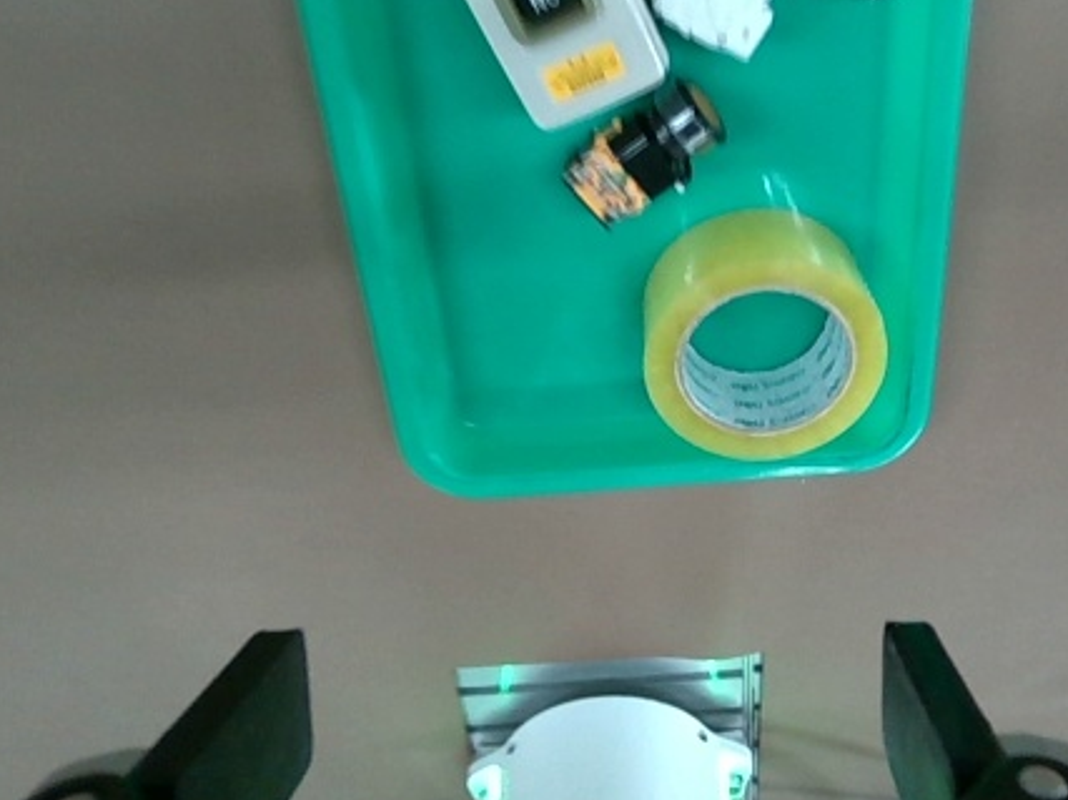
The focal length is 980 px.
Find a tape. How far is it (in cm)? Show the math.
Pixel: (785, 410)
Edge pixels: (765, 211), (765, 457)
Size in pixels = 457 − 211 = 246 px
Real size ≈ 11.8 cm
Distance from the camera = focal length × real size / size in pixels = 980 × 11.8 / 246 = 47.0 cm
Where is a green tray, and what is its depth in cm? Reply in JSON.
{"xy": [500, 297], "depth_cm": 47.1}
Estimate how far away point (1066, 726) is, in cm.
65.8
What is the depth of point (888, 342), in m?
0.483
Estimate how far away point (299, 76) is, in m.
0.413
